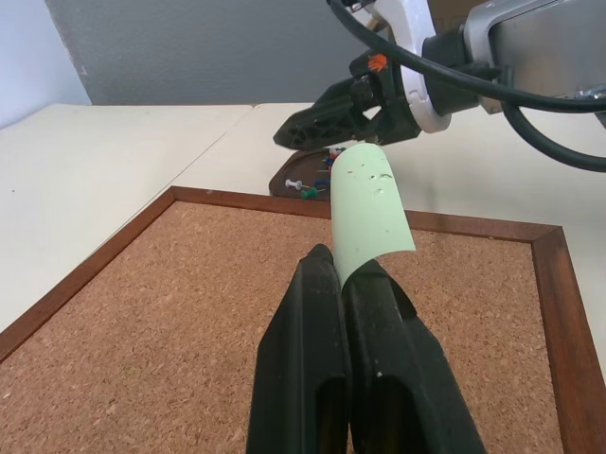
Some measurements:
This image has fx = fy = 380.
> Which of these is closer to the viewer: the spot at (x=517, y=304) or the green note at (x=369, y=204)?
the green note at (x=369, y=204)
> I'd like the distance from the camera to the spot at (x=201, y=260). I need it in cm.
That's 24.4 cm.
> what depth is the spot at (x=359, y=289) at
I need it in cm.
7.1 cm, roughly.
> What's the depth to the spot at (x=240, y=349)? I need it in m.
That's 0.184 m.
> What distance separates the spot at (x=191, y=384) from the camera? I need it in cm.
About 17.2 cm from the camera.
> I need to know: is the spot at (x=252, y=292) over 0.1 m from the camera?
yes
